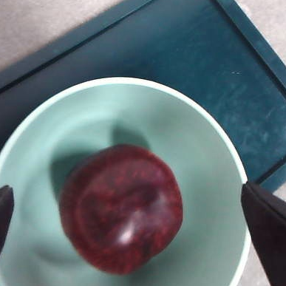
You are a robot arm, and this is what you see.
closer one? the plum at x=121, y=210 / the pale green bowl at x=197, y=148 The plum.
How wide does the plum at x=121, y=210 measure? Around 6.0 cm.
